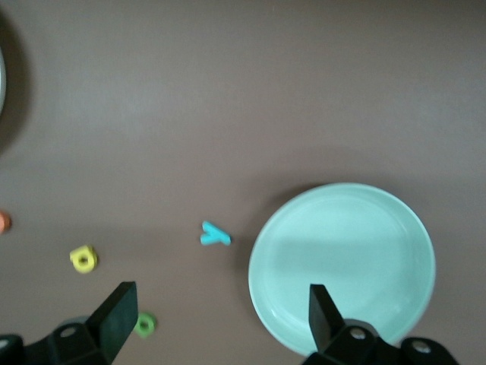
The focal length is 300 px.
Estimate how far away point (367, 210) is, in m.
0.316
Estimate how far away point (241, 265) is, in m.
0.336
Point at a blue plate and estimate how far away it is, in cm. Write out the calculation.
Pixel: (351, 239)
Opposite edges: (249, 279), (433, 254)
Span in the image = √((433 - 249)² + (279 - 254)²) = 186 px
True span ≈ 19.6 cm
Depth = focal length · true span / span in the image = 300 · 19.6 / 186 = 31.6 cm
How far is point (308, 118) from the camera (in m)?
0.312
